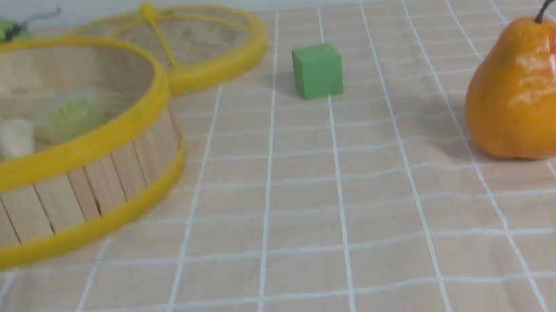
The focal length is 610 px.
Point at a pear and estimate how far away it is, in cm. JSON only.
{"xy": [527, 94], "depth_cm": 39.4}
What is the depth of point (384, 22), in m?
0.685
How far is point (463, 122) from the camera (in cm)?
48.4
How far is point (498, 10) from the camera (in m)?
0.684
